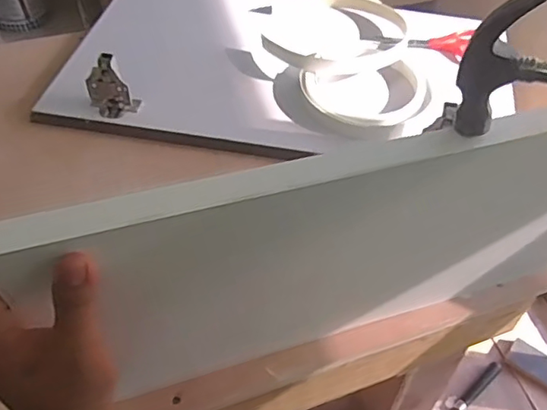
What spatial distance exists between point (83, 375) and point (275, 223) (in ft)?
0.791

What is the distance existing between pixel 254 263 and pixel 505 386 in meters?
0.749

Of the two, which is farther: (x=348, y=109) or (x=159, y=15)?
(x=159, y=15)

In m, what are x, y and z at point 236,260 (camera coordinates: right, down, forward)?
(-0.033, 0.051, 0.520)

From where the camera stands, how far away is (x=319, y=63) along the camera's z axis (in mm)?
731

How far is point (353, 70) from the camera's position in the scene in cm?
74.2

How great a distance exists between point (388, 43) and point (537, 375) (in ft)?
2.321

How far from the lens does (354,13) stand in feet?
2.774

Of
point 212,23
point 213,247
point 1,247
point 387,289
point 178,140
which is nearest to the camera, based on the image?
point 1,247

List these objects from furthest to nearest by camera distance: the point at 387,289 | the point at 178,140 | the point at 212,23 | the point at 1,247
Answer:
the point at 212,23 > the point at 178,140 > the point at 387,289 > the point at 1,247

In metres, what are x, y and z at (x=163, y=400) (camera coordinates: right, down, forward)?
(-0.095, 0.172, 0.506)

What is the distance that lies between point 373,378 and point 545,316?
27.94 inches

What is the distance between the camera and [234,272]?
0.520 m

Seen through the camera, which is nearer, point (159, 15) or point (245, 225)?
point (245, 225)

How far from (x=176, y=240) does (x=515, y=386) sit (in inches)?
32.60

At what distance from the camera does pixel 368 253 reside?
0.564m

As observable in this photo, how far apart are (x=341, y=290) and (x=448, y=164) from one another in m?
0.166

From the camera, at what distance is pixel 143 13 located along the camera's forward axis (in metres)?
0.857

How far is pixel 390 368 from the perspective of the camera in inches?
23.30

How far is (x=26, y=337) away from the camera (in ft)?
1.106

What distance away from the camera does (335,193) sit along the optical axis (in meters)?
0.551

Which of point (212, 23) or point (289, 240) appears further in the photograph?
point (212, 23)

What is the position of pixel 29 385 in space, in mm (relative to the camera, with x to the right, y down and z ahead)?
(-142, 106, 344)
